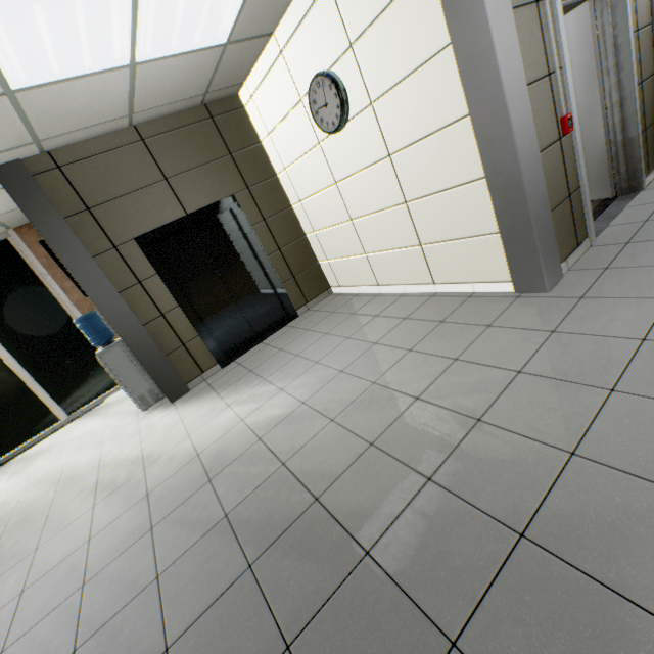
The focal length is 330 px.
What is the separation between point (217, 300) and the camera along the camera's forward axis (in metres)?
4.94

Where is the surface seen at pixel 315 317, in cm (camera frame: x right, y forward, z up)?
(-18, 512, 15)

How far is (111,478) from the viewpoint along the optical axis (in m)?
3.45

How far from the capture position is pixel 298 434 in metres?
2.70

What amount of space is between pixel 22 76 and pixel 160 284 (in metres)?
2.35

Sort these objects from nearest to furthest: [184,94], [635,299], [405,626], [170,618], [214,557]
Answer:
[405,626]
[170,618]
[214,557]
[635,299]
[184,94]

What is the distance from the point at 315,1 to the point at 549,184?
272cm

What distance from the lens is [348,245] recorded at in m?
4.76

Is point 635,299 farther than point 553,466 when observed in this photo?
Yes

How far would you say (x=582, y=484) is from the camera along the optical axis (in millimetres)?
1465

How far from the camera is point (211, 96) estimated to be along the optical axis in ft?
14.4

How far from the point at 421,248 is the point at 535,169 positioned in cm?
133

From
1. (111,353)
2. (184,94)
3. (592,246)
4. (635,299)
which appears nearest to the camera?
(635,299)

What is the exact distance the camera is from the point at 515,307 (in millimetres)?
2928

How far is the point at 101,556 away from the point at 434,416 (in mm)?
2682

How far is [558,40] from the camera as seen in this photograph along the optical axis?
266 centimetres

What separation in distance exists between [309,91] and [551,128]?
7.95 feet

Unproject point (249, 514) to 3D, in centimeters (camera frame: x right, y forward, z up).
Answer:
(-51, 218, -125)

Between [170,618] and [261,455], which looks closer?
[170,618]

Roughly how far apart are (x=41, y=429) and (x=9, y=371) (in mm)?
1213

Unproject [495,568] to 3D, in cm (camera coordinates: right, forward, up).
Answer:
(69, 134, -99)

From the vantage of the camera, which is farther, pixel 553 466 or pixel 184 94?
pixel 184 94

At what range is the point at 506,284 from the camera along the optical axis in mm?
3170
